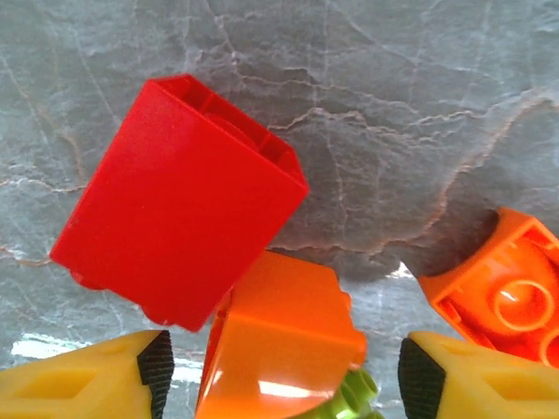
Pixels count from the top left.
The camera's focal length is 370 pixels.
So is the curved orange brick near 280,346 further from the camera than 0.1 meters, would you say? No
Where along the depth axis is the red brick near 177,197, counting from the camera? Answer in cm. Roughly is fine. About 6 centimeters
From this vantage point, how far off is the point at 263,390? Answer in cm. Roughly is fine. About 8 centimeters
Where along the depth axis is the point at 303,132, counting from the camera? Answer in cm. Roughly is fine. About 9 centimeters
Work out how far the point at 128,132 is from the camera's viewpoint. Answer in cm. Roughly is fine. About 6 centimeters
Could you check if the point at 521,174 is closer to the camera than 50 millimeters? No
